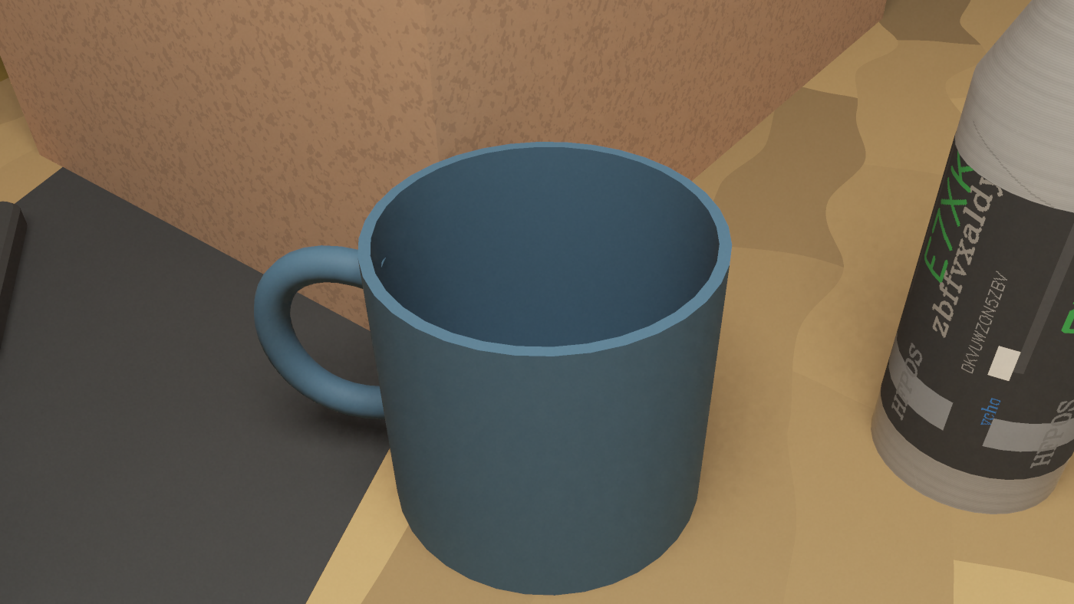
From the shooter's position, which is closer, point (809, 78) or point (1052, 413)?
point (1052, 413)

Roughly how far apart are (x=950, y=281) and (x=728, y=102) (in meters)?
0.194

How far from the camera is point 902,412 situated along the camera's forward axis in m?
0.268

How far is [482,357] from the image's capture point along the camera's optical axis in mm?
198

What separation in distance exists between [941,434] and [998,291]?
5.1 centimetres

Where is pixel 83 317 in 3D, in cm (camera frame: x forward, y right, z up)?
(34.3, -16.7, -0.6)

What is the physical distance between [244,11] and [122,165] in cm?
14.1

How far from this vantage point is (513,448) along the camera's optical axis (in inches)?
8.41

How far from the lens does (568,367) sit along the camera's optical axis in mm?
197

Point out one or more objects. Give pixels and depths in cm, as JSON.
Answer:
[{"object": "mug", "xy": [530, 421], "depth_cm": 20.8}]

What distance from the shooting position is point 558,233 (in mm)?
282

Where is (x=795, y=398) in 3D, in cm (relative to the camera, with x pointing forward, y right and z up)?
(30.5, 8.4, -3.1)

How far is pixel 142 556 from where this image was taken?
0.260 m

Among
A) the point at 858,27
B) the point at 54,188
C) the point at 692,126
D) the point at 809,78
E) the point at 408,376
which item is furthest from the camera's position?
the point at 858,27

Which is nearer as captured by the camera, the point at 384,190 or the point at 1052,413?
the point at 1052,413

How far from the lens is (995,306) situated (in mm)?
228

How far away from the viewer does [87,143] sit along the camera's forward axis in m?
0.400

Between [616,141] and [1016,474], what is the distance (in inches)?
6.71
